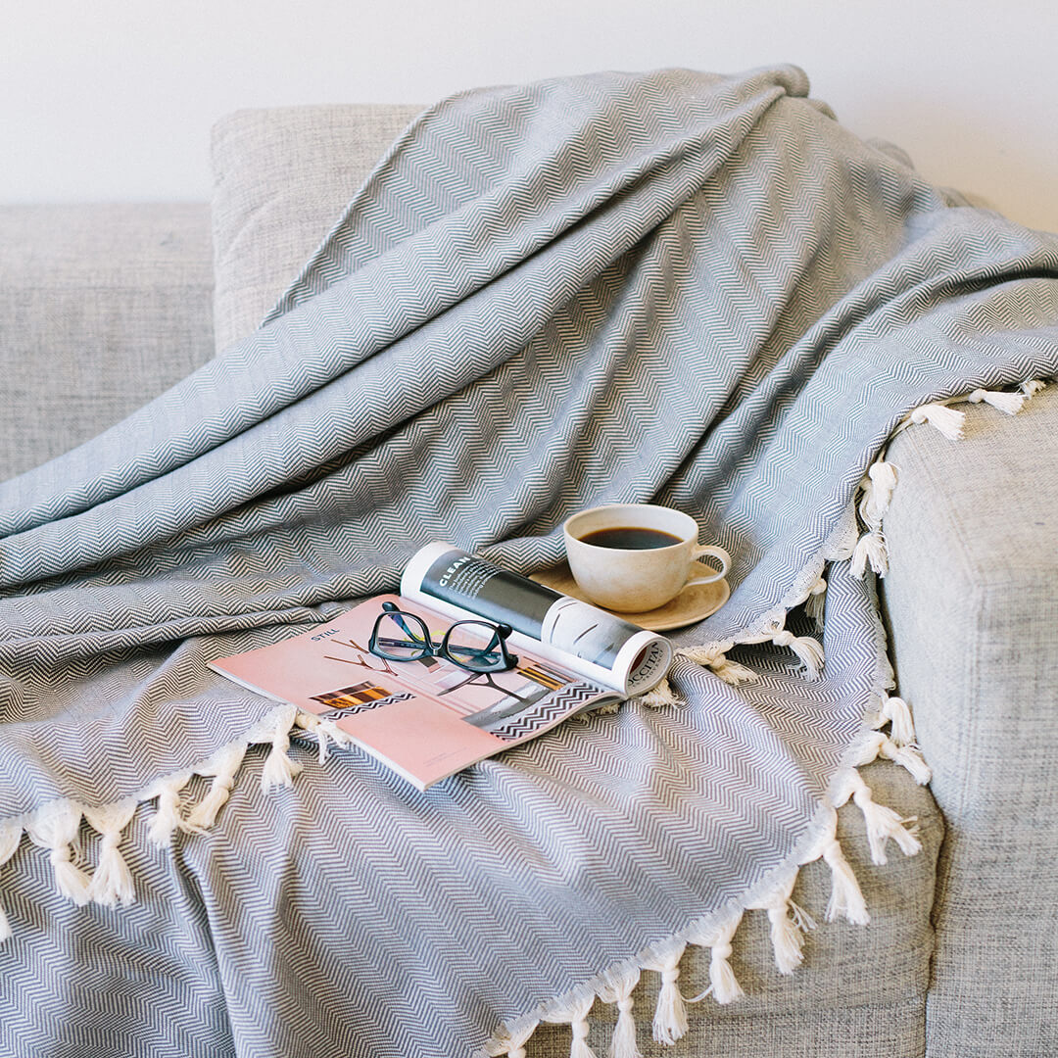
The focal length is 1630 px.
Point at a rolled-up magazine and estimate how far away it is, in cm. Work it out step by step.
Position in the image: (454, 664)
Edges: (216, 671), (670, 649)
Span in pixels = sqrt((670 - 216)**2 + (671 - 649)**2) = 455 px
Actual span ~ 35.9 cm
Distance from the camera = focal length * actual span / span in pixels = 1630 * 35.9 / 455 = 128.6 cm
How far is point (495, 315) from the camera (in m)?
1.461
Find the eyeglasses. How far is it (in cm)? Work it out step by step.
Position in the image: (451, 648)
Edges: (371, 632), (517, 659)
Span in pixels = sqrt((517 - 371)**2 + (659 - 632)**2) = 148 px
Actual span ~ 12.1 cm
Distance from the camera = focal length * actual span / span in pixels = 1630 * 12.1 / 148 = 133.3 cm
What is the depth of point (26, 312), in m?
1.709
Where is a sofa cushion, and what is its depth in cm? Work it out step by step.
Position in the image: (283, 197)
Edges: (216, 343), (341, 106)
Span in pixels = sqrt((341 - 216)**2 + (343 - 106)**2) = 268 px
Actual span ~ 27.8 cm
Distance from the camera = focal length * actual span / span in pixels = 1630 * 27.8 / 268 = 169.1 cm
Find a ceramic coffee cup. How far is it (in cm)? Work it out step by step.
Position in the image: (637, 554)
Edges: (567, 551), (730, 563)
Span in pixels = sqrt((730 - 567)**2 + (563 - 551)**2) = 163 px
Actual span ~ 13.7 cm
Distance from the camera = focal length * actual span / span in pixels = 1630 * 13.7 / 163 = 137.0 cm
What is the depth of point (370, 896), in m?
1.136
